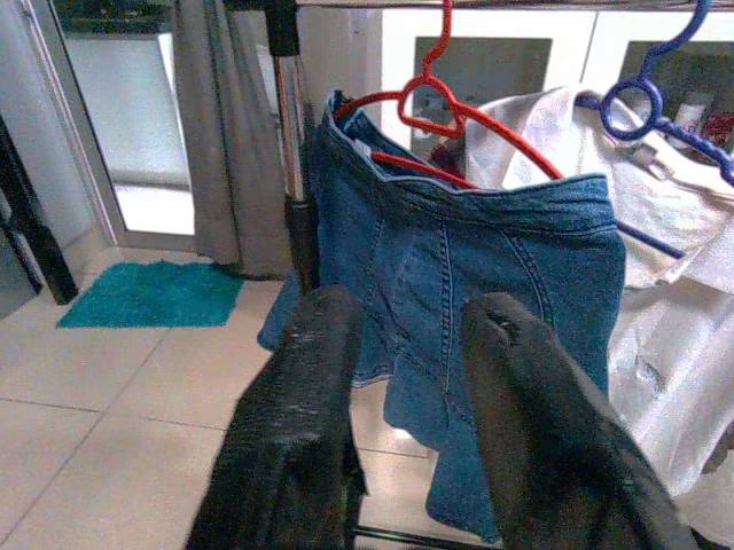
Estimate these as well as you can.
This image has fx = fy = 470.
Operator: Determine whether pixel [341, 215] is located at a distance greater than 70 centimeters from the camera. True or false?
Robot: false
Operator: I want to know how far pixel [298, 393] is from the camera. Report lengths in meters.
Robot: about 0.064 meters
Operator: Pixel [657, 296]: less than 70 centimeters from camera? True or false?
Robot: true
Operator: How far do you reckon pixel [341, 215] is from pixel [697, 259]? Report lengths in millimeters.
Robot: about 279 millimeters
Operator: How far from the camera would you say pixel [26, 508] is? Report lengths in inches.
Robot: about 35.6 inches
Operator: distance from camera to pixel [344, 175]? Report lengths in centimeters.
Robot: about 41.2 centimeters
